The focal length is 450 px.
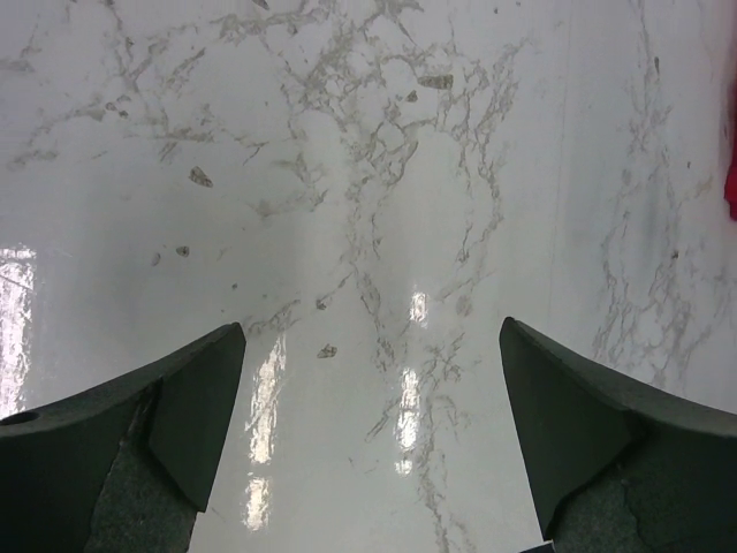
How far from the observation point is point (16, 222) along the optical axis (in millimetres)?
169

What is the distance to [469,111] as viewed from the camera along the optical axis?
27.6 cm

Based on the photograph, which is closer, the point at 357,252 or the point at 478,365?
the point at 357,252

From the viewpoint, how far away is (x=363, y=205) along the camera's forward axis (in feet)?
0.792

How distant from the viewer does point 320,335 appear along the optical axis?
0.231 m

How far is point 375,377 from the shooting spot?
0.814 feet

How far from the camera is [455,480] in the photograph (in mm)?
279

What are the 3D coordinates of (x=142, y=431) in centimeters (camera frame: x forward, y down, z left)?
(8.4, 2.9, 4.4)

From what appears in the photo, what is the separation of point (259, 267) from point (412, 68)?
5.64 inches

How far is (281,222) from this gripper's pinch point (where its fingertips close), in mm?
94

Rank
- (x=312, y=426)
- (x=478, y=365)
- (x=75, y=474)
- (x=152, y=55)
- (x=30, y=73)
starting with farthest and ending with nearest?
(x=478, y=365), (x=312, y=426), (x=152, y=55), (x=30, y=73), (x=75, y=474)

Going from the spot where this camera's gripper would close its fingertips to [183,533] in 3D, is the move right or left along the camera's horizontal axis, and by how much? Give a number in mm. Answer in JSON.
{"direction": "left", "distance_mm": 42}

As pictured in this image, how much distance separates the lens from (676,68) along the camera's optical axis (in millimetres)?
391

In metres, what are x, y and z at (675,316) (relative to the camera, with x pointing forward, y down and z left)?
(0.400, 0.034, -0.269)

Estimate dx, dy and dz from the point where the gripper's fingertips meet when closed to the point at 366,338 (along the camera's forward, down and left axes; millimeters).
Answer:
(95, 14, 3)

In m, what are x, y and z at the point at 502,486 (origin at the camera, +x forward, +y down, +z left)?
(0.299, 0.139, -0.085)

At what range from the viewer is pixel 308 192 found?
0.226m

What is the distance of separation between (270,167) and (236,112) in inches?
1.13

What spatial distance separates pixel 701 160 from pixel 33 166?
505 mm

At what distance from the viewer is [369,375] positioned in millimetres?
246

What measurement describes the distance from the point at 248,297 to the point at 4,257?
0.305 feet

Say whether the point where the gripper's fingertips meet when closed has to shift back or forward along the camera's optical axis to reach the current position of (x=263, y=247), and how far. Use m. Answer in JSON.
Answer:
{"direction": "forward", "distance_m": 0.066}

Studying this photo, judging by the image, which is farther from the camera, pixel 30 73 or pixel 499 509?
pixel 499 509

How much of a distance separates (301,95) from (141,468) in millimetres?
188

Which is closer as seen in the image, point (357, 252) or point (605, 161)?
point (357, 252)

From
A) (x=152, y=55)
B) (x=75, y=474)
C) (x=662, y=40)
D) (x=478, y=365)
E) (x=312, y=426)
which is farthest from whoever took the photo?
(x=662, y=40)

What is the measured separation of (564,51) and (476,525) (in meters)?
0.330
